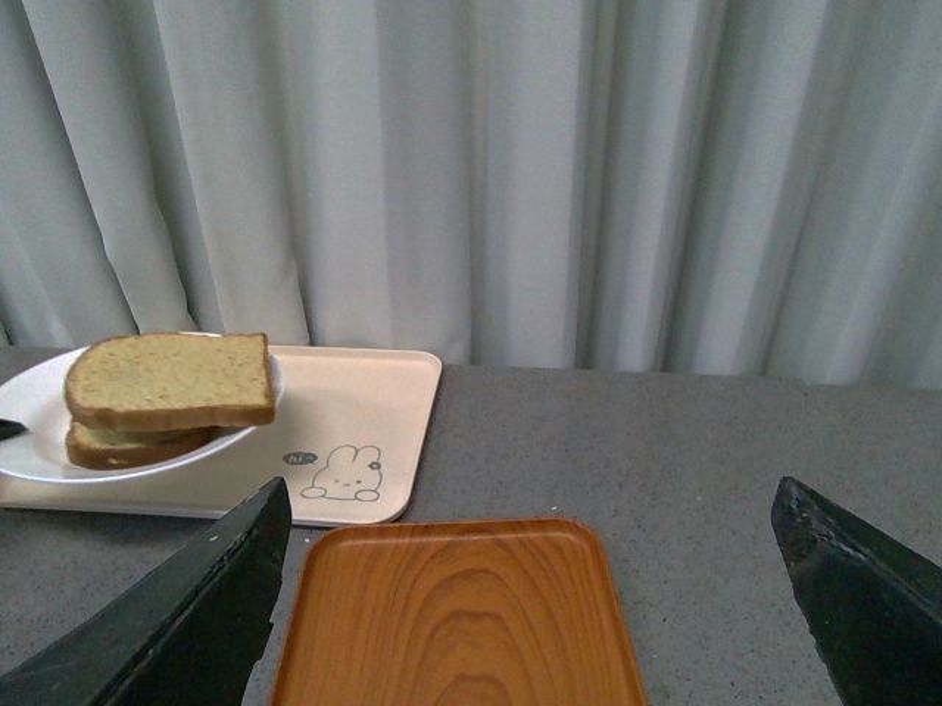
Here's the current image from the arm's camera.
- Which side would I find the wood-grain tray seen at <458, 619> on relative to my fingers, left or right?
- Measured against the claw, the wood-grain tray seen at <458, 619> lies left.
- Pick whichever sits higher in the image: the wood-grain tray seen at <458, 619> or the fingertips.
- The fingertips are higher in the image.
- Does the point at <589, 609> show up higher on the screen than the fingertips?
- No.
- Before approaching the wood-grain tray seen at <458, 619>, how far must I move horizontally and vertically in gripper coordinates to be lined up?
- To center the wood-grain tray seen at <458, 619> on the tool axis, the gripper moves 1.7 centimetres to the left and 27.9 centimetres down.
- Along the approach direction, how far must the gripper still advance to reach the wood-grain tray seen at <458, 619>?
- For the fingertips to be even with the wood-grain tray seen at <458, 619>, the arm must advance 17.7 centimetres.
